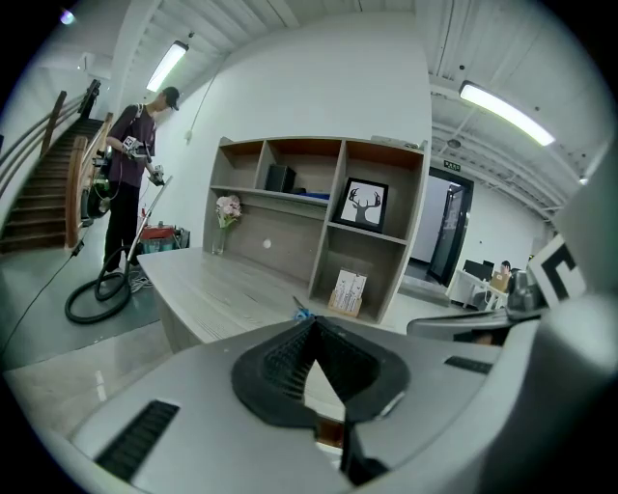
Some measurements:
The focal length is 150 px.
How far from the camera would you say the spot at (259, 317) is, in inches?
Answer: It's roughly 13.6 inches from the lens.
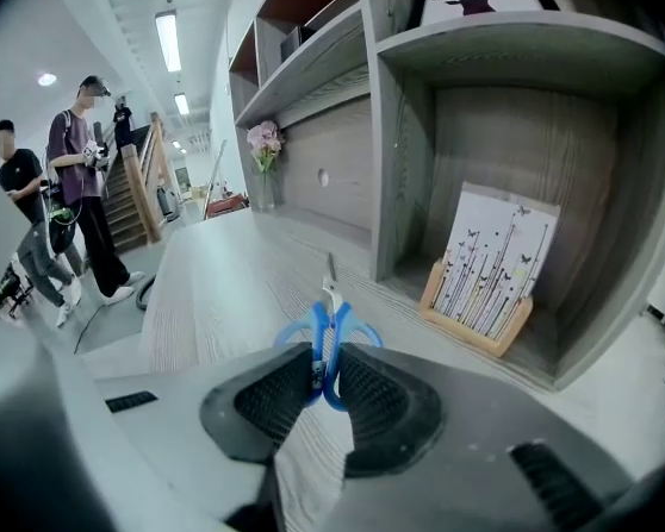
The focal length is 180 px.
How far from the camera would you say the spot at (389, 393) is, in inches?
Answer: It's roughly 2.6 inches from the lens.
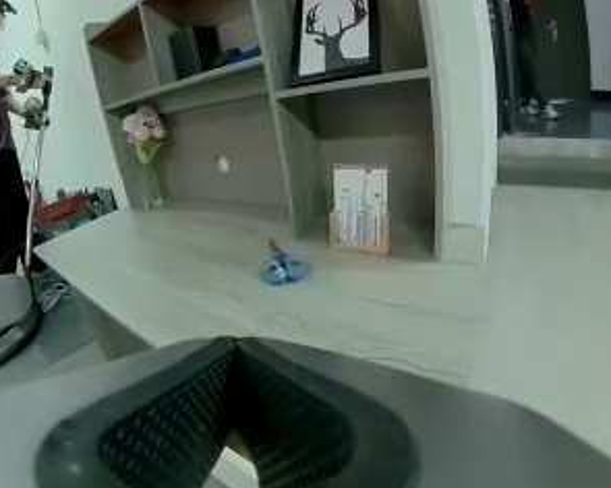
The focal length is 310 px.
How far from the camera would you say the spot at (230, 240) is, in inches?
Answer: It's roughly 24.6 inches from the lens.
